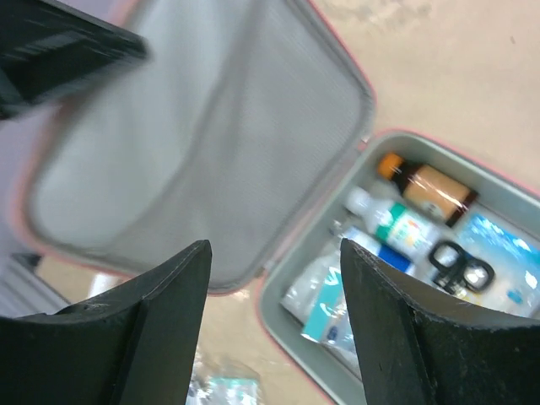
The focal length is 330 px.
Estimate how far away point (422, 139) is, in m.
0.33
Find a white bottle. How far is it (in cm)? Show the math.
Pixel: (394, 224)
Endpoints: (349, 194), (431, 247)
Size in the image = sqrt((431 - 349)^2 + (247 - 194)^2) = 98 px
Actual size: about 10.3 cm
Distance = focal length * actual size / size in the image = 330 * 10.3 / 98 = 34.7 cm
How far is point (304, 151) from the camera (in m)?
0.30
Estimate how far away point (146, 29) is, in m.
0.20
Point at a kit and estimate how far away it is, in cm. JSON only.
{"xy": [237, 143], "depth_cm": 26.8}
